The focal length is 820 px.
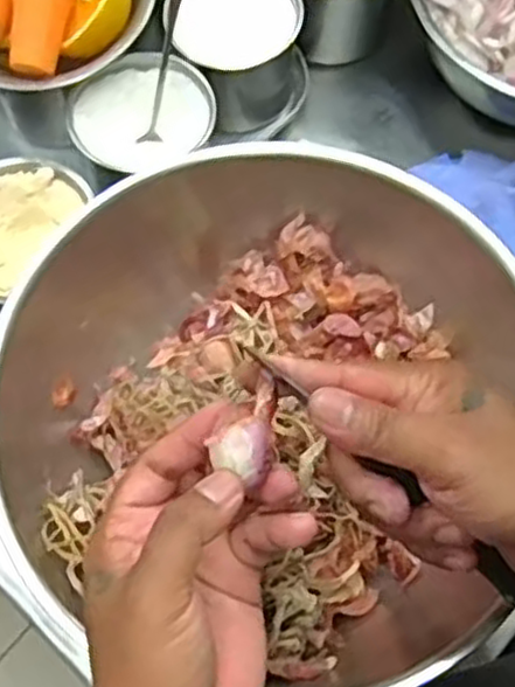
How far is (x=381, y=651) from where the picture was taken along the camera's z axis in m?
0.468

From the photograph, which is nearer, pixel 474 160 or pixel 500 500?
pixel 500 500

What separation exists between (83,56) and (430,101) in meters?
0.290

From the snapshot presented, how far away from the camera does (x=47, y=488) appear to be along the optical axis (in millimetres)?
461

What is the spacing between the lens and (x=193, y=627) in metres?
0.300

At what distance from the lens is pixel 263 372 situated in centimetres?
34.4

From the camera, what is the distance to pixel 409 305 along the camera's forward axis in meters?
0.535

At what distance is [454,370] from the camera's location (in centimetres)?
33.5

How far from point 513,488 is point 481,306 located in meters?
0.205

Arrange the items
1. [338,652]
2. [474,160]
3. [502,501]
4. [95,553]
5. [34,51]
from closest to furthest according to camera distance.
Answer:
[502,501] < [95,553] < [338,652] < [34,51] < [474,160]

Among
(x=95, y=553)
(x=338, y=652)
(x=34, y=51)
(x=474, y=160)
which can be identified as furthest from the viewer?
(x=474, y=160)

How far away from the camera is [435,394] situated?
1.089ft

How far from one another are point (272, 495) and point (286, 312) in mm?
215

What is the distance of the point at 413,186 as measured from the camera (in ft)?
1.595

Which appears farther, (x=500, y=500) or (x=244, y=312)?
(x=244, y=312)

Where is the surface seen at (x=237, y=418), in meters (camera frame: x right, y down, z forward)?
(-0.008, 0.030, 0.326)

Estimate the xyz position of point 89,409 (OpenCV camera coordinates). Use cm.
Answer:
(-10.7, 4.2, 51.9)

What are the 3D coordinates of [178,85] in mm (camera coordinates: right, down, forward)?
(-55, -178, 556)

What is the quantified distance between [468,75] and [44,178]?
0.305 metres

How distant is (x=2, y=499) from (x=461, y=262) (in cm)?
29.3

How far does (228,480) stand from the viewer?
12.50 inches

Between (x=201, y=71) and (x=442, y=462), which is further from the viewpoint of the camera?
(x=201, y=71)

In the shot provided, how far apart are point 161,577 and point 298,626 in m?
0.164
